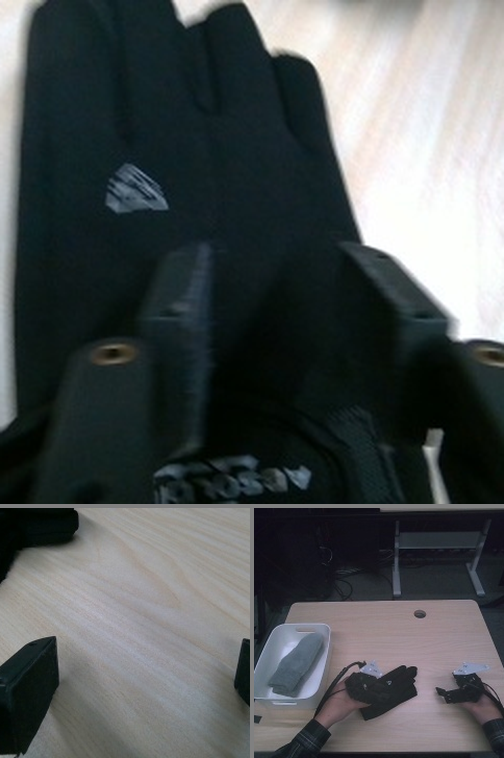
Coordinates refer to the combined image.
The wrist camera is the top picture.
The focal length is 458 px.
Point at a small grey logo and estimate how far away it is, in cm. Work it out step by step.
Position in the image: (137, 189)
Edge pixels: (108, 189), (160, 189)
Apparent size = 160 − 108 = 52 px
Real size ≈ 1.6 cm
Depth = focal length × real size / apparent size = 458 × 1.6 / 52 = 14.1 cm
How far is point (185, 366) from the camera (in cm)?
7.5
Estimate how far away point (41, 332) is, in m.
0.117
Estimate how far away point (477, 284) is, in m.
0.165
